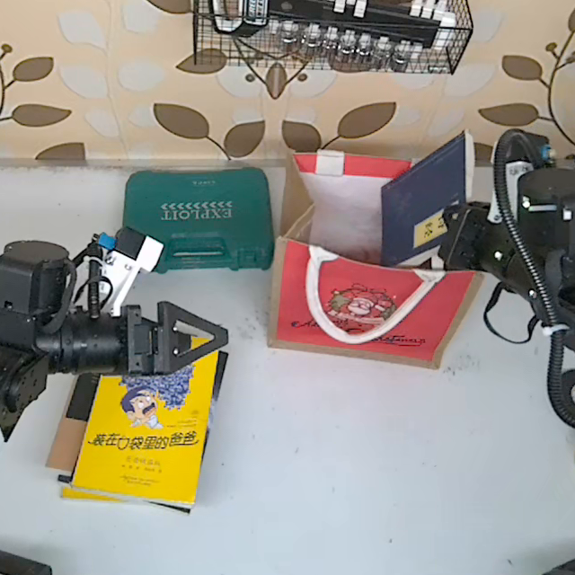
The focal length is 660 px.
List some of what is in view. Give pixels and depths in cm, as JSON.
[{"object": "black brown cover book", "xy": [62, 454], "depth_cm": 79.2}, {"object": "black socket wrench set", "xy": [326, 11], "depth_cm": 84.4}]
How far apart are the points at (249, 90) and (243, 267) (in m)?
0.307
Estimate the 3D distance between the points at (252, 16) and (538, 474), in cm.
71.1
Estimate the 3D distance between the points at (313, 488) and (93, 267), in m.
0.451
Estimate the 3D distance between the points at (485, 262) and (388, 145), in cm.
58.9
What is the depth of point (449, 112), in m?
1.165
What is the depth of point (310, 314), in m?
0.855
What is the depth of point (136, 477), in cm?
75.1
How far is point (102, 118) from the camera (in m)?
1.172
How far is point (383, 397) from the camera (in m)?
0.954
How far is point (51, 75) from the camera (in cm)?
110.5
